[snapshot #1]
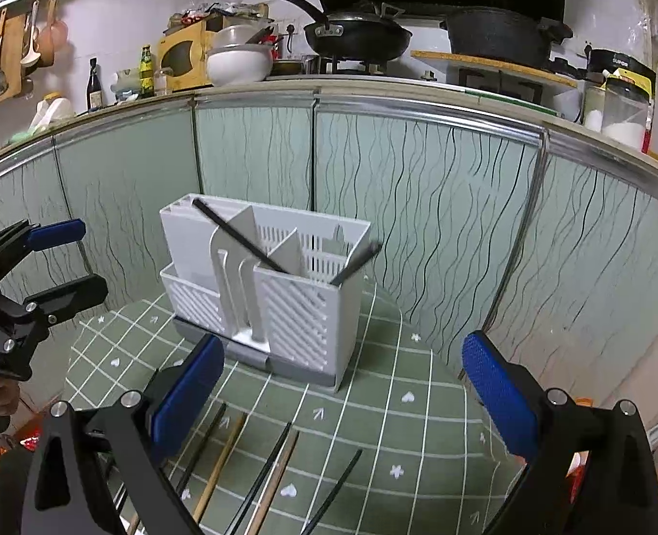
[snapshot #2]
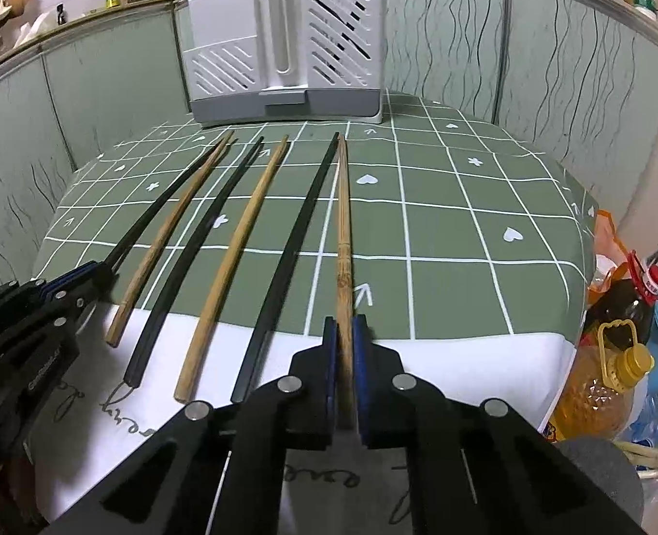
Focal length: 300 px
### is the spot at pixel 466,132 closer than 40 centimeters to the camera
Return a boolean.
true

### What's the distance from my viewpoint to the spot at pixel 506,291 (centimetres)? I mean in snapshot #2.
The camera sees the spot at pixel 506,291 at a depth of 13.6 centimeters.

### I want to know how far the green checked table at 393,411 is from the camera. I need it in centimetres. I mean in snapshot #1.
The z-distance from the camera to the green checked table at 393,411 is 30.9 centimeters.

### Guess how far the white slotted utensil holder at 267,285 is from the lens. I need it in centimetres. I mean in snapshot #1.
Along the camera's viewing axis, the white slotted utensil holder at 267,285 is 26.3 centimeters out.

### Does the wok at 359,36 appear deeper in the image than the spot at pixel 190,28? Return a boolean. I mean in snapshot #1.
false

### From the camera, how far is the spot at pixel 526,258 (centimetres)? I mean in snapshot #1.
The image puts the spot at pixel 526,258 at a depth of 44.8 centimeters.

